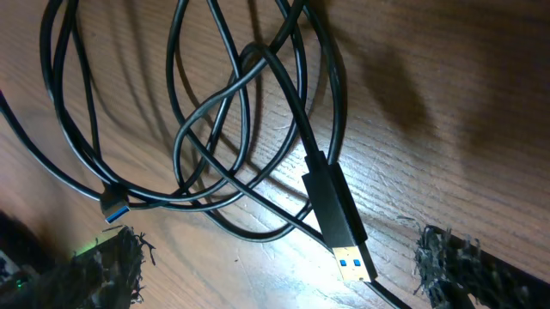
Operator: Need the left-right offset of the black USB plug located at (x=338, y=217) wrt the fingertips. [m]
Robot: right 0.025 m
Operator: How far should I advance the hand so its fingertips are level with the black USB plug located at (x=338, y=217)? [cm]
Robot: about 1.3 cm
